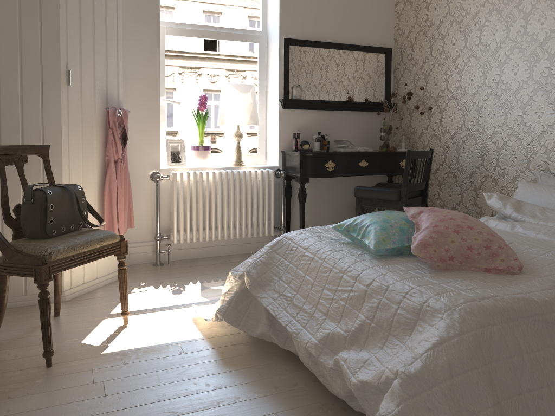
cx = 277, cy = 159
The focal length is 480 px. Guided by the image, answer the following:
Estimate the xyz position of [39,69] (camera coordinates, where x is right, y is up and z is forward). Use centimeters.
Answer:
(-130, 49, 261)

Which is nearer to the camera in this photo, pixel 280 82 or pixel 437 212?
pixel 437 212

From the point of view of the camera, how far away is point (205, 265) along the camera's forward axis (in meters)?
3.47

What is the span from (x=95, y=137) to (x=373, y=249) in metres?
1.95

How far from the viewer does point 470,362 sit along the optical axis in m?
1.12

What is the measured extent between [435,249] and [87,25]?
7.67ft

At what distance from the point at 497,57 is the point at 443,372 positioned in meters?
2.71

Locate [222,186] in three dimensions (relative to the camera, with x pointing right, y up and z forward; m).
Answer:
(-0.42, -0.20, 3.65)

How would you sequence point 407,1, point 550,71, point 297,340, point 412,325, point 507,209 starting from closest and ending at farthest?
point 412,325 < point 297,340 < point 507,209 < point 550,71 < point 407,1

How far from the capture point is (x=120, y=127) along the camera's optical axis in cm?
307

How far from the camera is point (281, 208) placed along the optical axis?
3.83 metres

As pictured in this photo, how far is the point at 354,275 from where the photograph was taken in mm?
1631

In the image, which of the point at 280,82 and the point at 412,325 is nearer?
the point at 412,325

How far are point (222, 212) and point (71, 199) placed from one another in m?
1.53

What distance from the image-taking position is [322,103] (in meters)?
3.99

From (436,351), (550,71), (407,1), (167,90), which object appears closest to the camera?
(436,351)

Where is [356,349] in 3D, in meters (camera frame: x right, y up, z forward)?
(0.24, -0.58, 1.47)

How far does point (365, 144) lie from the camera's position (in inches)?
167

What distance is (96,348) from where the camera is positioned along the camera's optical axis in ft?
6.94

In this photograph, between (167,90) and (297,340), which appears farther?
(167,90)

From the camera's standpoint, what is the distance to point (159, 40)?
11.5 feet

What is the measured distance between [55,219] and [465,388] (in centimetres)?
177

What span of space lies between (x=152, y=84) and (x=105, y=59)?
20.7 inches
